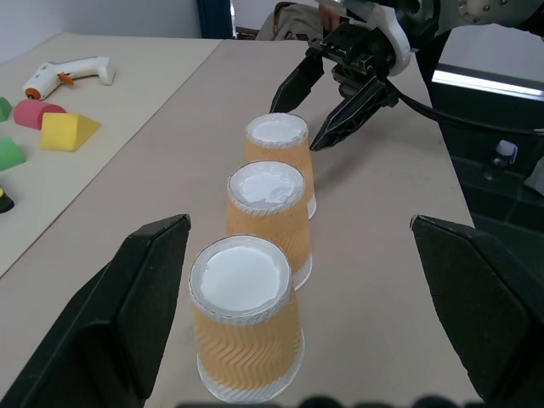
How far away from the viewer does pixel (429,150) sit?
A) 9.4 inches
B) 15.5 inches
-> B
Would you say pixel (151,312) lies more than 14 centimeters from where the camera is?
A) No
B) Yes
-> A
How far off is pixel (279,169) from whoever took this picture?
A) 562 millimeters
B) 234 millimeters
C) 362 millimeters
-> B
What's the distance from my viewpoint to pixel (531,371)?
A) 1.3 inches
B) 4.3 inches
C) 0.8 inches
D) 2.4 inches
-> D
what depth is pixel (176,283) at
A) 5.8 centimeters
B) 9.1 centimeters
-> B
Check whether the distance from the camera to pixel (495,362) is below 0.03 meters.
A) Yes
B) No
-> B
